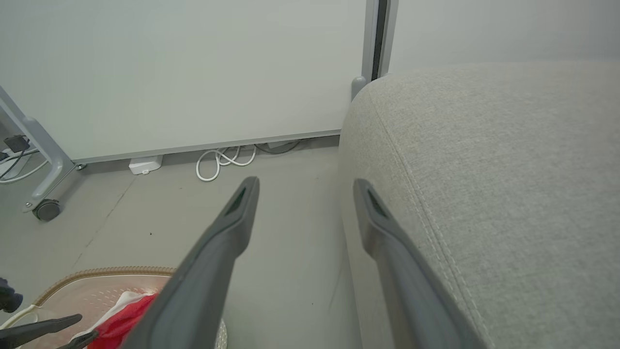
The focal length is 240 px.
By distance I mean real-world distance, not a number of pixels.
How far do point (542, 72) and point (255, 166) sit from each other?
669mm

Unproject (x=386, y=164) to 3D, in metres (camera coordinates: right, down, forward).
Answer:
(0.080, -0.010, 0.239)

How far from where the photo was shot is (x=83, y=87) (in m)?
0.581

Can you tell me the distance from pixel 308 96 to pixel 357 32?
0.195 metres

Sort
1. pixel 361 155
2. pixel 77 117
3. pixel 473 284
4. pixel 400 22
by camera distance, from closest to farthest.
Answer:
pixel 473 284 → pixel 361 155 → pixel 400 22 → pixel 77 117

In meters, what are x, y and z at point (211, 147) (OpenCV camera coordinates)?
(-0.305, -0.085, 0.739)

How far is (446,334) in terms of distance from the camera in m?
0.049

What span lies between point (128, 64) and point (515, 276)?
777mm

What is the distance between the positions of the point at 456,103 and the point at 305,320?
41.8 cm

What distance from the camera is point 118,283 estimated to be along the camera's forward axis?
14.42 inches

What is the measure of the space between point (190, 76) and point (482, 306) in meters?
0.690

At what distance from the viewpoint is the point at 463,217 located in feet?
0.529

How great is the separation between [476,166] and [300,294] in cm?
39.4

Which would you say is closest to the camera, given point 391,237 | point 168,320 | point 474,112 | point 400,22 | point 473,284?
point 168,320

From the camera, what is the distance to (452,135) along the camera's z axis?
21.7cm

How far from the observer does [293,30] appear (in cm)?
54.1

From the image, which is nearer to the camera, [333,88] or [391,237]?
[391,237]

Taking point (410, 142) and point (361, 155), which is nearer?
point (410, 142)

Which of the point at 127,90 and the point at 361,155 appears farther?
the point at 127,90

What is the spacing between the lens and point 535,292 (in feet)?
0.388

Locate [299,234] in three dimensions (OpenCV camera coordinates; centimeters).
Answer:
(-2.0, 14.3, 55.8)

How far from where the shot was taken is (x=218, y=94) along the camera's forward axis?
0.629 meters

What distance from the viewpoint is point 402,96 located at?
11.72 inches
